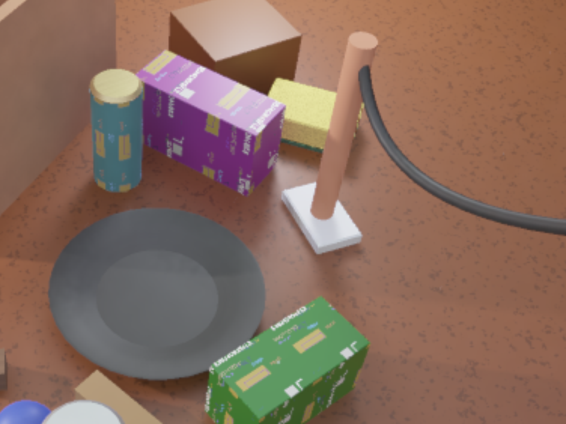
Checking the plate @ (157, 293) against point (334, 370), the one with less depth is point (334, 370).
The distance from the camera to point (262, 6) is 108.7cm.
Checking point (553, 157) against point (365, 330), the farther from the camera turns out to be point (553, 157).
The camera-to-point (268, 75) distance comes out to 107.1cm.
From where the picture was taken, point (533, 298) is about 91.2cm away.
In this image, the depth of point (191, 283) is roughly 86.0cm.
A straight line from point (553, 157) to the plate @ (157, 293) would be 51.6cm long.
